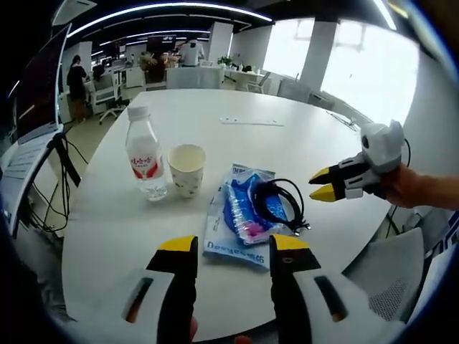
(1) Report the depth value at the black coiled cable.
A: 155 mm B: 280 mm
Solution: B: 280 mm
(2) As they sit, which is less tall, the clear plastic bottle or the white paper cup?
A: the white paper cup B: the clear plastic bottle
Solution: A: the white paper cup
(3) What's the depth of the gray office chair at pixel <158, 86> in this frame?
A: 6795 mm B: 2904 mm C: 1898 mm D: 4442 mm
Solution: C: 1898 mm
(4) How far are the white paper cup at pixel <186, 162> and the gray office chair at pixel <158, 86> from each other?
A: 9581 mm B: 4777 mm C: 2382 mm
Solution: C: 2382 mm
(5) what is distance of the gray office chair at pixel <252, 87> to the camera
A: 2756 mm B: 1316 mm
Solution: A: 2756 mm
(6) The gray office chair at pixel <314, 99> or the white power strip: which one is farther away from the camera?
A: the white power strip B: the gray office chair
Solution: B: the gray office chair
